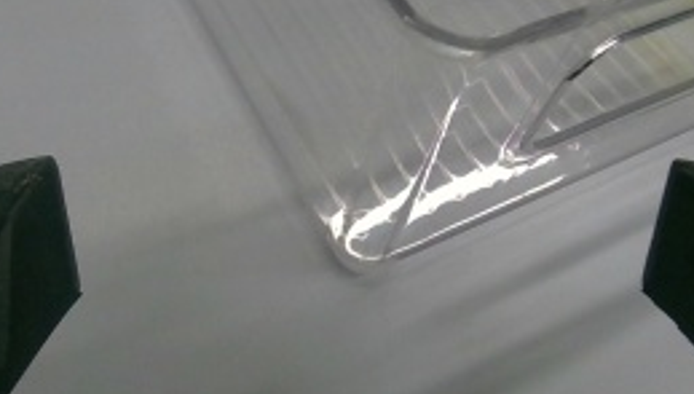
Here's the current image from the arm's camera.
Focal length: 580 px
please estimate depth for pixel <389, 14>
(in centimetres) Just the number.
19.8
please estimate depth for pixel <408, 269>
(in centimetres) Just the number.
14.8
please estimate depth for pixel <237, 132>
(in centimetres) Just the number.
16.2
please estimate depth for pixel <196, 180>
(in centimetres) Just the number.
15.2
